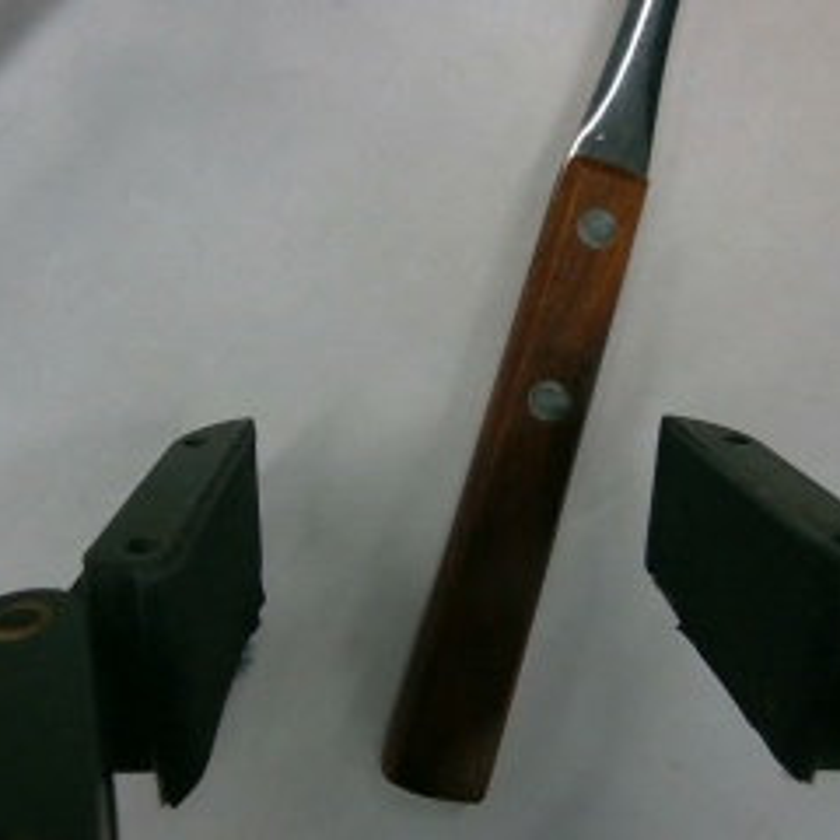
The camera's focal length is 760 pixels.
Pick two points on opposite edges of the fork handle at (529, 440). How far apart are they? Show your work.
Physical size ≈ 10.1 cm
Edges: (427, 796), (610, 164)
Apparent size = √((610 − 427)² + (796 − 164)²) = 658 px
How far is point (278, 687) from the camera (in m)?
0.120
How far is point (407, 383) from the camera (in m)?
0.121
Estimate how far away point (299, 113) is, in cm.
12.1
